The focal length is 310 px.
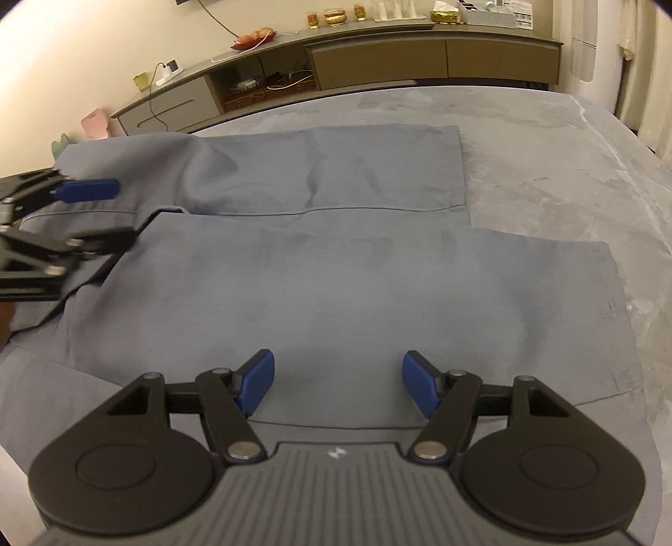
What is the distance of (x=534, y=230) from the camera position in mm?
202

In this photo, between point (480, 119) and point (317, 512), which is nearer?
point (317, 512)

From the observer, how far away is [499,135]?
0.29 metres

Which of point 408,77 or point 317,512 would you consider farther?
point 408,77

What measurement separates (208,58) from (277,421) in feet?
6.49

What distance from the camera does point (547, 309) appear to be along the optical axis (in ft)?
0.54

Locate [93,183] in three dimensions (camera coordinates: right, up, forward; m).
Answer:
(-0.193, 0.084, 0.185)

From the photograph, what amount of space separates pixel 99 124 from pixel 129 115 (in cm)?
65.7

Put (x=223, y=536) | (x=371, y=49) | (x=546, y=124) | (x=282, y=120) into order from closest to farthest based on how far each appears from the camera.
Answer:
(x=223, y=536)
(x=546, y=124)
(x=282, y=120)
(x=371, y=49)

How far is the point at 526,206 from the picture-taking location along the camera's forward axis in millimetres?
218

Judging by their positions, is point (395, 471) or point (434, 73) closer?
point (395, 471)

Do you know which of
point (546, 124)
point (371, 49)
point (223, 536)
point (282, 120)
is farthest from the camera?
point (371, 49)

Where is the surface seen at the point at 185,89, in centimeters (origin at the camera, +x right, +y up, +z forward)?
(-75.4, 99.0, 120.1)

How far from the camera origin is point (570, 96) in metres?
0.34

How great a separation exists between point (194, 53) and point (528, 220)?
1.97 meters

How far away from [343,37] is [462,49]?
0.52 m

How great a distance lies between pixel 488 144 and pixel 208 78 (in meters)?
1.46

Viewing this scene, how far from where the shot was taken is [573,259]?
0.18 meters

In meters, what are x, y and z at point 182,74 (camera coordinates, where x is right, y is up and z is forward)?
(-0.844, 1.169, 1.269)

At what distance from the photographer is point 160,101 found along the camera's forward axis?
4.057 ft

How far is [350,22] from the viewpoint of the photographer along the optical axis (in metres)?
1.17

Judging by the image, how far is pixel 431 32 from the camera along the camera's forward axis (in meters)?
0.96

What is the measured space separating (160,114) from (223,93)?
14.64 inches
